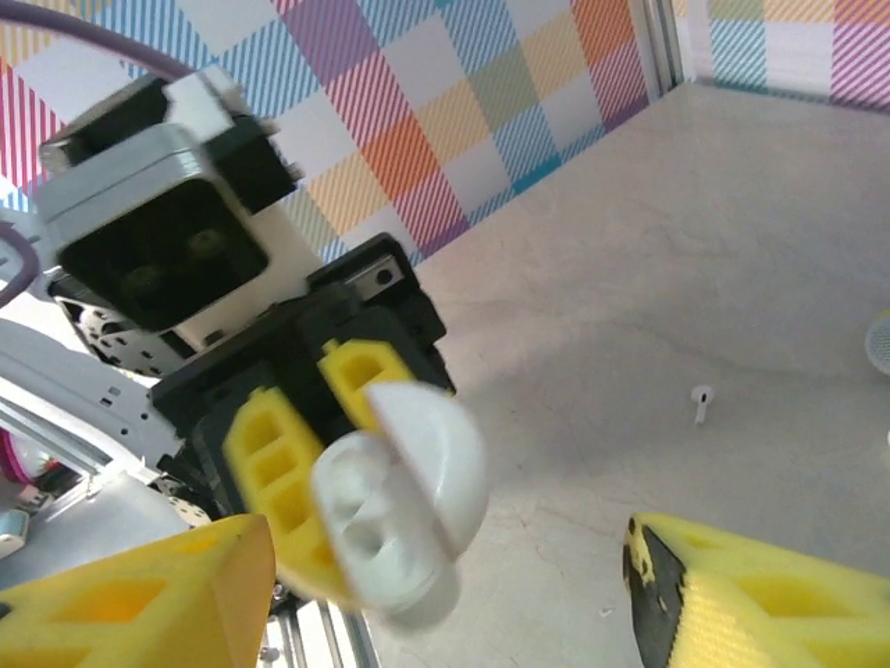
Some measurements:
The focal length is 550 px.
<question>Say the depth of the case at (397, 522). (Unit: cm) Digits only.</question>
<answer>11.9</answer>
<question>aligned with the case at (397, 522) within 0.8 centimeters?</question>
<answer>No</answer>
